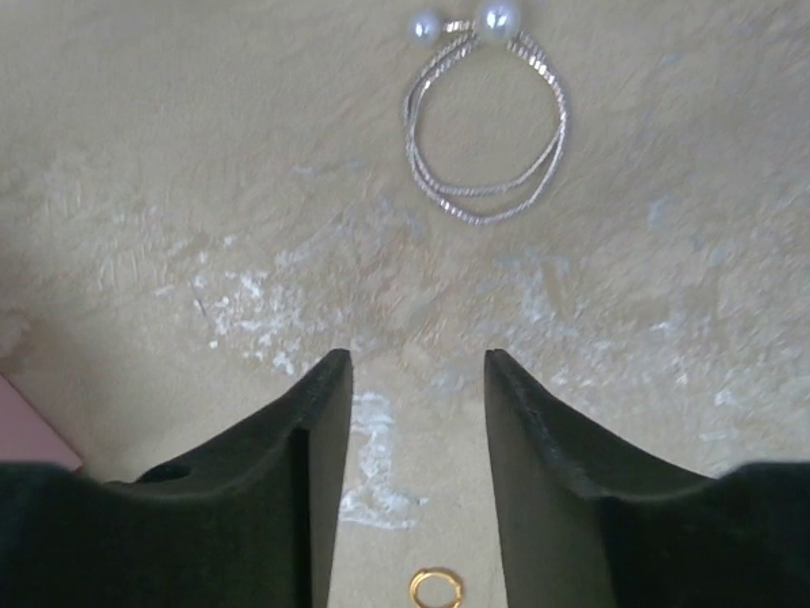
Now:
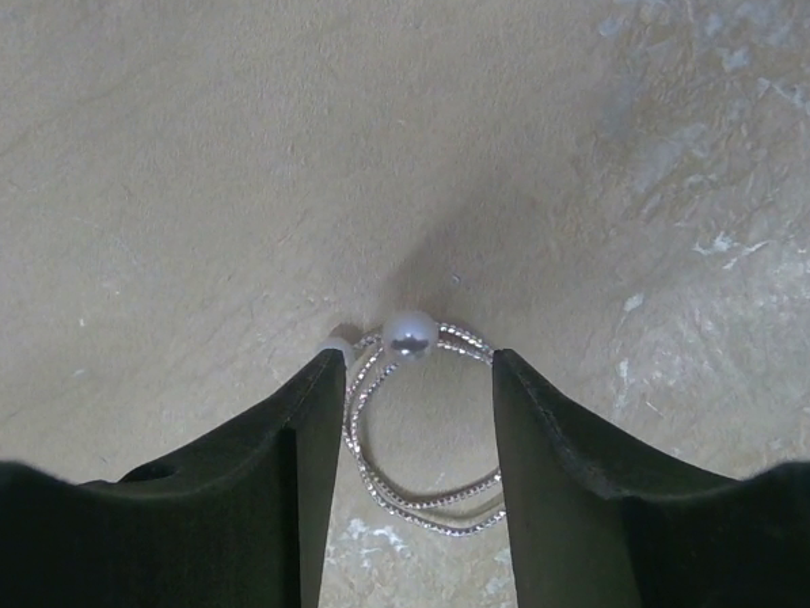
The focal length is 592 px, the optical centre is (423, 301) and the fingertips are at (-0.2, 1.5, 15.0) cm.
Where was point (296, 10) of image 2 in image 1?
out of view
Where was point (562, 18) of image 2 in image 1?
out of view
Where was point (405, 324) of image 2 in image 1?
[496, 5]
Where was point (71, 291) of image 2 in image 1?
out of view
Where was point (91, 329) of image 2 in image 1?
out of view
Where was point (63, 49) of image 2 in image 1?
out of view
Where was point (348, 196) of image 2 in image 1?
out of view
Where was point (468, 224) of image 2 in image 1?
out of view
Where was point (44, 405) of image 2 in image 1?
[131, 15]
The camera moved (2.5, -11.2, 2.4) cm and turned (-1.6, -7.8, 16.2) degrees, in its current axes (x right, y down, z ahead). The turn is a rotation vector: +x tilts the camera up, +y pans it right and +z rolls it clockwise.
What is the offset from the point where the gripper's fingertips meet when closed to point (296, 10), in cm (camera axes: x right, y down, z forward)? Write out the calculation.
Same point in image 1: out of view, so can't triangulate
Depth by eye ≈ 15.4 cm
Right of the camera = (x − centre x) × depth / focal length = (296 − 423) × 15.4 / 592 = -3.3 cm
Down from the camera = (y − centre y) × depth / focal length = (10 − 301) × 15.4 / 592 = -7.6 cm
From the fingertips = (right, down, depth) − fingertips = (-3.3, -7.6, 15.4) − (-0.2, 1.5, 15.0) = (-3.1, -9.1, 0.4) cm
Would closing now pinch that exact spot? no
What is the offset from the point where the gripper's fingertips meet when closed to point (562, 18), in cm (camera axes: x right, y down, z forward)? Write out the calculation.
Same point in image 1: out of view, so can't triangulate
Depth by eye ≈ 14.7 cm
Right of the camera = (x − centre x) × depth / focal length = (562 − 423) × 14.7 / 592 = 3.5 cm
Down from the camera = (y − centre y) × depth / focal length = (18 − 301) × 14.7 / 592 = -7.0 cm
From the fingertips = (right, down, depth) − fingertips = (3.5, -7.0, 14.7) − (-0.2, 1.5, 15.0) = (3.7, -8.5, -0.3) cm
Would closing now pinch that exact spot? no
